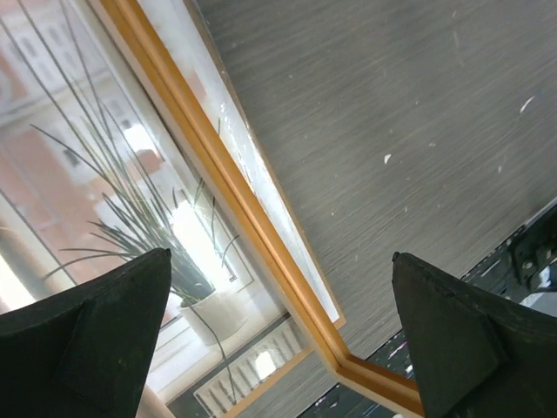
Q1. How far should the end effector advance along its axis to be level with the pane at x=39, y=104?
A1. 125 mm

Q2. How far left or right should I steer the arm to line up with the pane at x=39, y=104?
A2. 157 mm to the left

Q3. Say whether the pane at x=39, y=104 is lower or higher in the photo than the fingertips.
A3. higher

